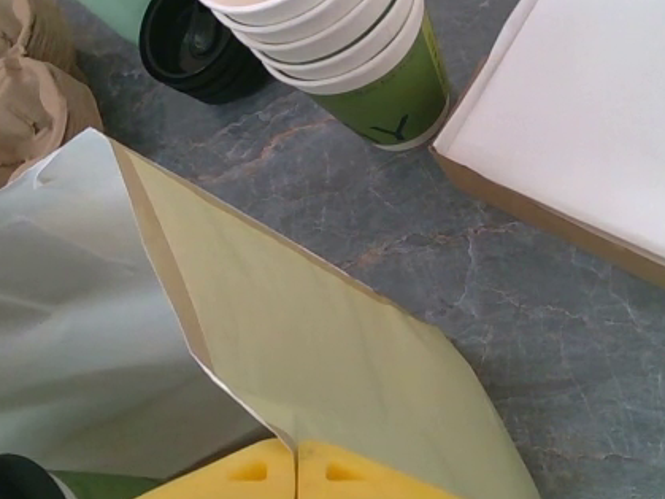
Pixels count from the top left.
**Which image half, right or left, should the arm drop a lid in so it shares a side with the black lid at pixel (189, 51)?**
Left.

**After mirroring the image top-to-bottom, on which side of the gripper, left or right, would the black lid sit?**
Left.

